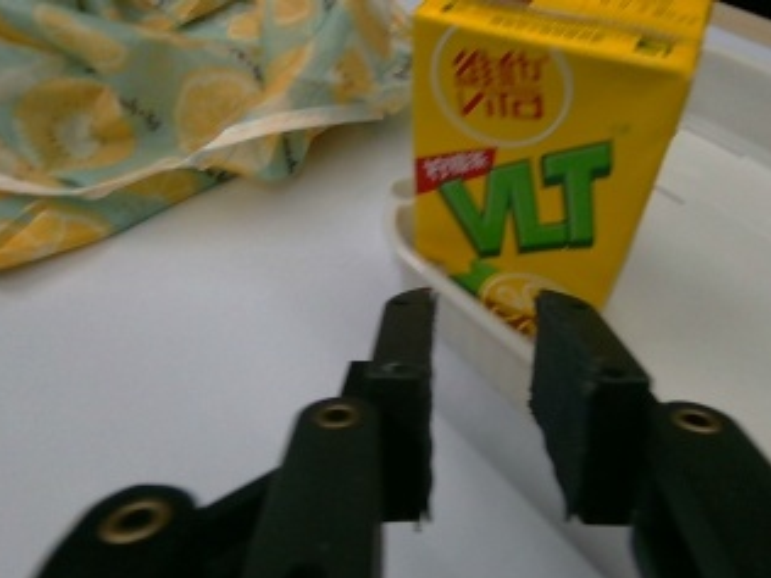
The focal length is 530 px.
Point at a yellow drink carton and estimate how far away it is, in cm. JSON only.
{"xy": [552, 79], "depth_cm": 11.9}
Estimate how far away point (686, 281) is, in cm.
21.3
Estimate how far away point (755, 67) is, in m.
0.251
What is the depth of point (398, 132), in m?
0.273
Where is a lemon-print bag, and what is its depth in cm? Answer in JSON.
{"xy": [98, 103], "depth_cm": 21.6}
